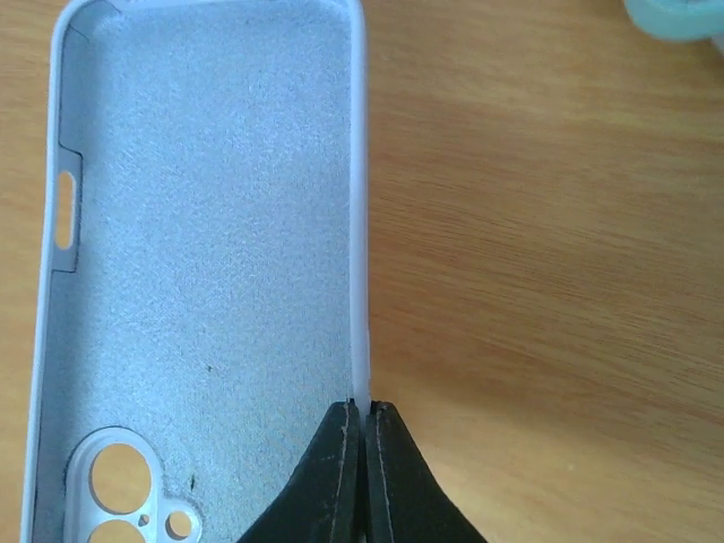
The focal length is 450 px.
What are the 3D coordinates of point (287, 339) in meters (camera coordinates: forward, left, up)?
(0.097, 0.015, -0.016)

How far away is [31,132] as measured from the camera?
203 millimetres

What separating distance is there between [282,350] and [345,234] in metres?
0.029

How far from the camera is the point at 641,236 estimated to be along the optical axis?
5.35 inches

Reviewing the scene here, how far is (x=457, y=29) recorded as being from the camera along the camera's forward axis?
0.159 m

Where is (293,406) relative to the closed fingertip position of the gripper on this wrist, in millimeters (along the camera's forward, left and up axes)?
(0, 15, 4)

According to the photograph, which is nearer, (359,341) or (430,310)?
(359,341)

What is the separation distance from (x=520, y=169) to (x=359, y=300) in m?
0.085

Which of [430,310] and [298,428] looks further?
[430,310]

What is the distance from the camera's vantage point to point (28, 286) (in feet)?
0.632

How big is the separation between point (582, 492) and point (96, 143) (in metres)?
0.165

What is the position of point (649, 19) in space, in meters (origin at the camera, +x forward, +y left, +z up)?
(0.114, -0.076, 0.065)

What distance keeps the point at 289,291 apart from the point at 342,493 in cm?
4.7

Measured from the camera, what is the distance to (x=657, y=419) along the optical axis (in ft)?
0.424

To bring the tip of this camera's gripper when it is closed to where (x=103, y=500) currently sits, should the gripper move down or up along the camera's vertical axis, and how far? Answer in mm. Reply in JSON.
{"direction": "down", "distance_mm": 19}

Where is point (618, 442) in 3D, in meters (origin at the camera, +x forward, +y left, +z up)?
(0.131, -0.077, -0.052)

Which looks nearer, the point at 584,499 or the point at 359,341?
the point at 359,341

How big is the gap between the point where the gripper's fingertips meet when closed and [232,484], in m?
0.031

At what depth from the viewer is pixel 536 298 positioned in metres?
0.141

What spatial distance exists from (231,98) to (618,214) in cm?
11.9

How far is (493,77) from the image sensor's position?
15.3 centimetres

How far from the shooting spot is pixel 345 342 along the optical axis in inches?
3.76

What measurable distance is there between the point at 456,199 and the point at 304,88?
0.070m

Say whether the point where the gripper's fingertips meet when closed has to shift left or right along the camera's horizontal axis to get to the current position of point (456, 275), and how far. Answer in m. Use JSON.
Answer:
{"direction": "right", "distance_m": 0.032}

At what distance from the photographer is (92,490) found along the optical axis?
0.327 feet
